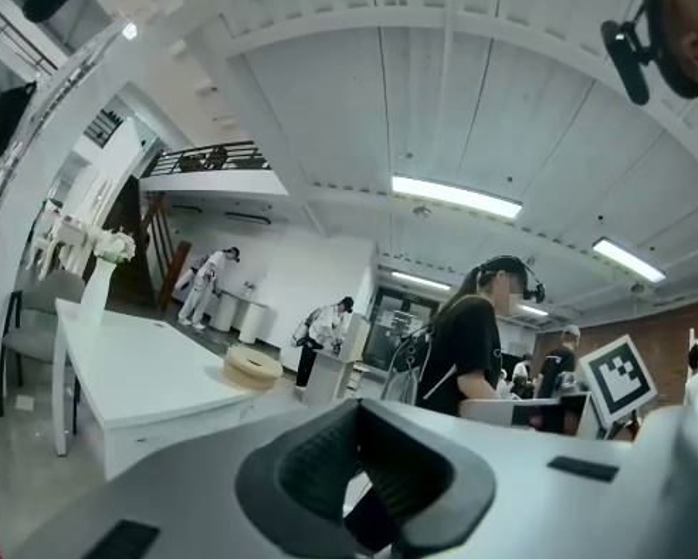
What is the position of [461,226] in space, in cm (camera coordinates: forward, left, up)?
(274.6, -157.2, 76.2)

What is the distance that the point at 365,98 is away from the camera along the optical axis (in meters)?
1.539

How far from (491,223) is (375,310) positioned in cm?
361.1

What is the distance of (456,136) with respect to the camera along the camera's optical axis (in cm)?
158.0

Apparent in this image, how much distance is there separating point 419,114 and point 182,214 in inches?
253.14

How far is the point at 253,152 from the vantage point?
153.31 inches

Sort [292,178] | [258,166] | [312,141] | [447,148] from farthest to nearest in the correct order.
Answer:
1. [258,166]
2. [292,178]
3. [312,141]
4. [447,148]

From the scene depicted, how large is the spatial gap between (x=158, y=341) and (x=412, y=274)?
394.9cm

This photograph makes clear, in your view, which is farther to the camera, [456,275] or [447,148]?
[456,275]

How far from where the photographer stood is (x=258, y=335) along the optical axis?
3.811 metres

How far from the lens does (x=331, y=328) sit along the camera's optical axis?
311.1 cm

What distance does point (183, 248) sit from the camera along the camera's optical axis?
10.491ft

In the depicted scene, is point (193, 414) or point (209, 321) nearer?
point (193, 414)

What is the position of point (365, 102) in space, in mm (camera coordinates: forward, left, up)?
(1582, -134, 1554)

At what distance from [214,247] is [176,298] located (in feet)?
5.054

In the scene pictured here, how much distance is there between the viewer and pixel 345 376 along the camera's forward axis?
2.785 m

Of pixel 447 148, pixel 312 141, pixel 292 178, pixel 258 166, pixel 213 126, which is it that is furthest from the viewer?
pixel 213 126

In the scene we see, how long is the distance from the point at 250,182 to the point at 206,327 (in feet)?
8.633

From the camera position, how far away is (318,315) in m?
3.254

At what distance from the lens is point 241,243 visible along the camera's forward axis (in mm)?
4476

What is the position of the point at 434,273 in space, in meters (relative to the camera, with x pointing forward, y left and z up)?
(4.386, -1.842, 0.150)

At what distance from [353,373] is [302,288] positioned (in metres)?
1.880

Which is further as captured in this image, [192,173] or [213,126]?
[213,126]
